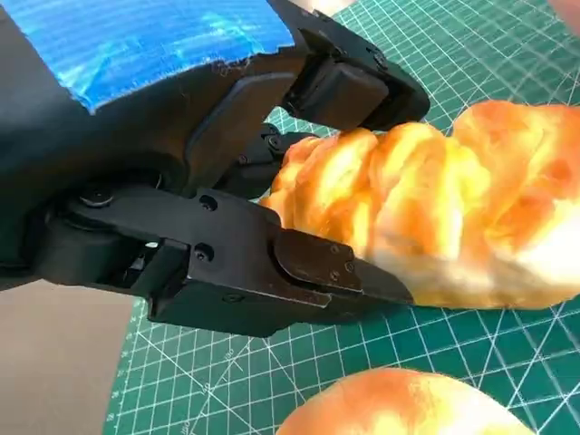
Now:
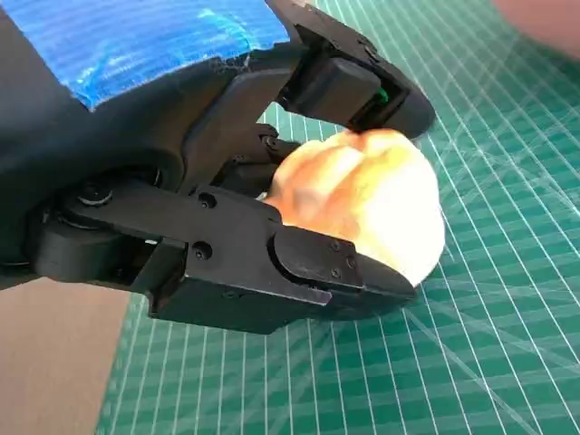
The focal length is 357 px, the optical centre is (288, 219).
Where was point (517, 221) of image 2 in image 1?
out of view
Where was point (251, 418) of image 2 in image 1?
out of view
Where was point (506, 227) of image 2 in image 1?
out of view
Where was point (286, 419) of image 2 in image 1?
out of view
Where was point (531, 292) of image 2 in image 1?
out of view
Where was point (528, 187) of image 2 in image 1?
out of view
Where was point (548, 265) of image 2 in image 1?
out of view
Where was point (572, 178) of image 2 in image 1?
out of view
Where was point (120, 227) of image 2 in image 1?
on the gripper
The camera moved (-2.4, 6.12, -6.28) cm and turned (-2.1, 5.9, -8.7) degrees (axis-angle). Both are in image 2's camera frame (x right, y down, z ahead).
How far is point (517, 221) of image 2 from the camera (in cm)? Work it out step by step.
Match in image 1: out of view, so can't triangulate
Depth by eye ≈ 14.5 cm
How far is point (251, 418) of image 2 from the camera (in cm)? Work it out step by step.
Match in image 1: out of view, so can't triangulate
Depth by eye ≈ 13.1 cm
